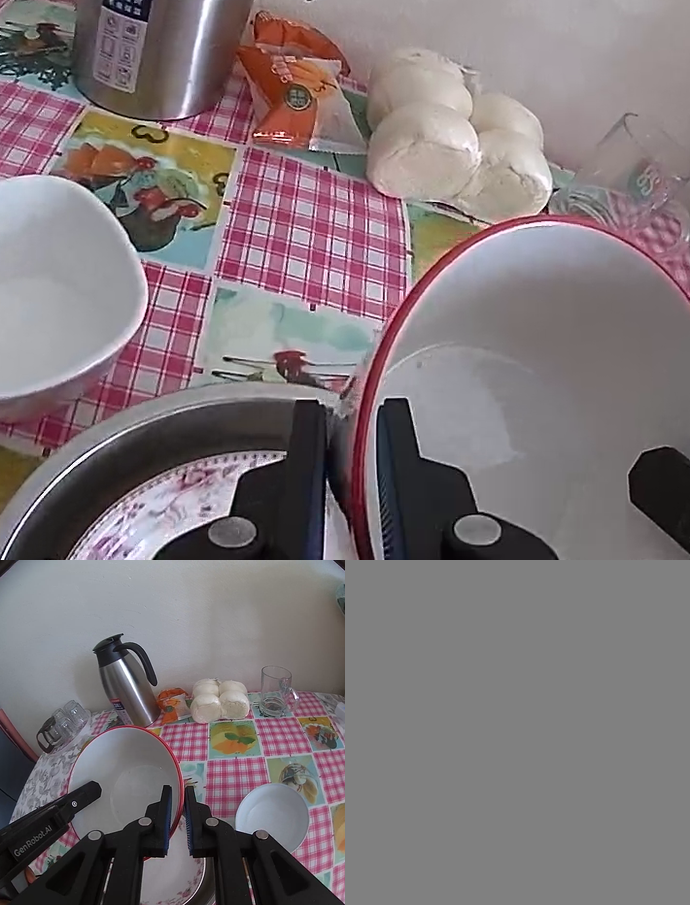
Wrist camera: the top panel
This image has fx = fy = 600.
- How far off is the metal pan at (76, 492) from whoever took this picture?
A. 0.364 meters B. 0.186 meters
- B
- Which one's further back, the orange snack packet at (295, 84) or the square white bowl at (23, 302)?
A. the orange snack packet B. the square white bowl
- A
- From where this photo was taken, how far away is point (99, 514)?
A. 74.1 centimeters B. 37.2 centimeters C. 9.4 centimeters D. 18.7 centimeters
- D
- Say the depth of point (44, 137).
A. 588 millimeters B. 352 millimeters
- B
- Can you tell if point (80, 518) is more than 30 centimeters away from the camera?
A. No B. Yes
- A
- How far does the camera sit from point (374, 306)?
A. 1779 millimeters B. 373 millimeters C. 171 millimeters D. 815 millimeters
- B
